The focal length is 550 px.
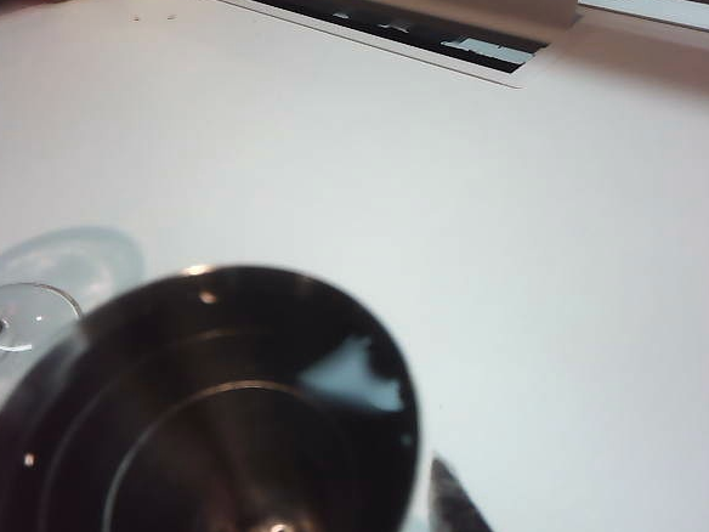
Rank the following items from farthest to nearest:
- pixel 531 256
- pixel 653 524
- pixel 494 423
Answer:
pixel 531 256 → pixel 494 423 → pixel 653 524

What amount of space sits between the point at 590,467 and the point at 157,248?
20.1cm

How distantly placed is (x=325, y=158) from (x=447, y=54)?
0.150m

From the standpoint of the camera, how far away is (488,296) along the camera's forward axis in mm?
228

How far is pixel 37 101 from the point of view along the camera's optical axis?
0.375 m

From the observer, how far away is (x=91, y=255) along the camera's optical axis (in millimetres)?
260

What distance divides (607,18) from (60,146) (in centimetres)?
40.0

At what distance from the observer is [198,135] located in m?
0.332

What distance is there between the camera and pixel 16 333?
220 millimetres

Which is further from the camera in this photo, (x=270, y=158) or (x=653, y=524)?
(x=270, y=158)

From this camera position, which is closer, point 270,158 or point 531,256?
point 531,256

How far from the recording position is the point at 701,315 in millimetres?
216

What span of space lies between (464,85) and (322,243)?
172 millimetres

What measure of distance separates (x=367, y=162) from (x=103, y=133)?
0.546ft

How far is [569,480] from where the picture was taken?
0.567 ft

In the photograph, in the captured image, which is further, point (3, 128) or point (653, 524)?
point (3, 128)

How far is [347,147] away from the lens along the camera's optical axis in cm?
31.5

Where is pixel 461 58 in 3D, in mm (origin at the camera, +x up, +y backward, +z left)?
(146, -386, -76)

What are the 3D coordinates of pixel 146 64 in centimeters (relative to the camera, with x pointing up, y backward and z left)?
(14.8, -40.8, 15.4)

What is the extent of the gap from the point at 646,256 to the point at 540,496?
12.3 cm

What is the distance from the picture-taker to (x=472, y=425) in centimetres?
18.7

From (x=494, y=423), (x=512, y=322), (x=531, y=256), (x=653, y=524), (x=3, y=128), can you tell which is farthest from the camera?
(x=3, y=128)

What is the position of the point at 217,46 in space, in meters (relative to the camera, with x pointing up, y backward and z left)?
(0.169, -0.425, 0.105)
